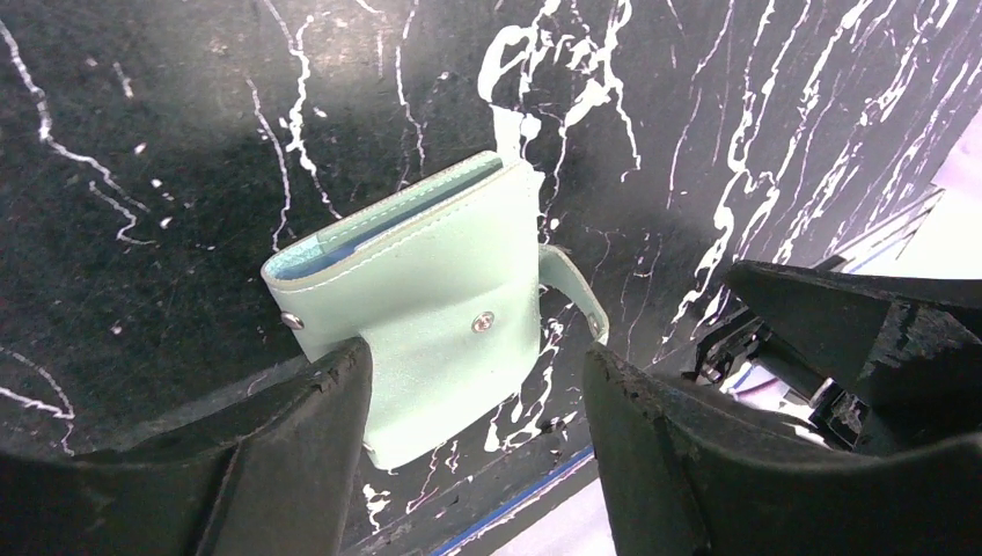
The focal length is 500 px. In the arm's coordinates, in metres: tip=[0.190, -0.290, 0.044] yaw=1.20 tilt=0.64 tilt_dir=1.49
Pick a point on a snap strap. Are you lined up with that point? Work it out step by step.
Snap strap: pixel (561, 277)
Going straight down, the gripper lands at: (452, 319)
Error right in the image ≈ 0.049 m
Error up in the image ≈ -0.008 m, after correcting for the viewing angle (in raw pixels, the point is above the landing spot)
Image right, in the arm's axes = (cos(yaw), sin(yaw)) = (cos(1.20), sin(1.20)) = (0.362, 0.932)
Image up, in the arm's axes = (-sin(yaw), cos(yaw)) = (-0.932, 0.362)
Move = error right · image right + error up · image up = 0.049 · (0.362, 0.932) + (-0.008) · (-0.932, 0.362) = (0.025, 0.043) m
Target = tip + move = (0.190, -0.290) + (0.025, 0.043) = (0.215, -0.247) m
Distance to move = √(0.025² + 0.043²) = 0.050 m
Lined up (within 0.02 m)? 0.050 ≥ 0.02, so no
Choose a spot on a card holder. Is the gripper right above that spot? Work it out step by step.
Card holder: pixel (417, 277)
Going straight down, the gripper lands at: (452, 319)
Error right in the image ≈ -0.010 m
Error up in the image ≈ 0.022 m
Image right, in the arm's axes = (cos(yaw), sin(yaw)) = (cos(1.20), sin(1.20)) = (0.362, 0.932)
Image up, in the arm's axes = (-sin(yaw), cos(yaw)) = (-0.932, 0.362)
Move = error right · image right + error up · image up = -0.010 · (0.362, 0.932) + 0.022 · (-0.932, 0.362) = (-0.024, -0.001) m
Target = tip + move = (0.190, -0.290) + (-0.024, -0.001) = (0.166, -0.291) m
Distance to move = √((-0.024)² + (-0.001)²) = 0.024 m
Lined up (within 0.02 m)? 0.024 ≥ 0.02, so no
